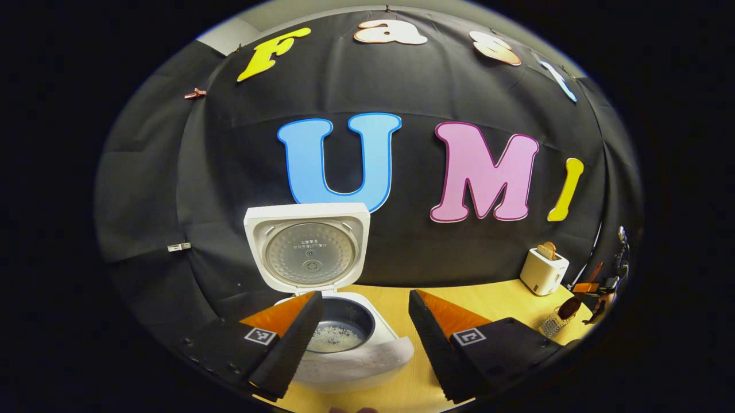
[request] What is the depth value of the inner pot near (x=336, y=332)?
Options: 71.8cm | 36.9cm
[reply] 36.9cm
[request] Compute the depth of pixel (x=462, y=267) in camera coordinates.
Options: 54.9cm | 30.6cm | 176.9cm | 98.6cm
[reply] 54.9cm
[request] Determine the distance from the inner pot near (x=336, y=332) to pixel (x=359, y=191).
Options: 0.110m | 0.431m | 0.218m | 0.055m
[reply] 0.431m
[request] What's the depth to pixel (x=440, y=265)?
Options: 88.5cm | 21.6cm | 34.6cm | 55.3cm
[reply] 55.3cm
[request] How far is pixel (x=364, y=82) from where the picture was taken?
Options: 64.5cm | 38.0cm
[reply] 38.0cm
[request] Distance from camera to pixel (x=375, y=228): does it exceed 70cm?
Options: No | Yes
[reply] No
